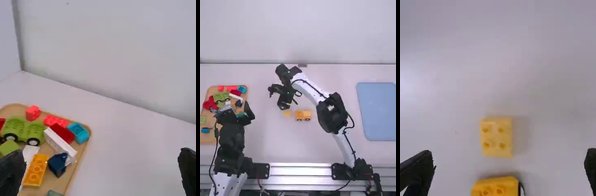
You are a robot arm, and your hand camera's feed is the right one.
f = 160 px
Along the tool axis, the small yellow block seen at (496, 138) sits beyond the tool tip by 64 mm.
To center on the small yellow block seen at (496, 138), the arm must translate left.
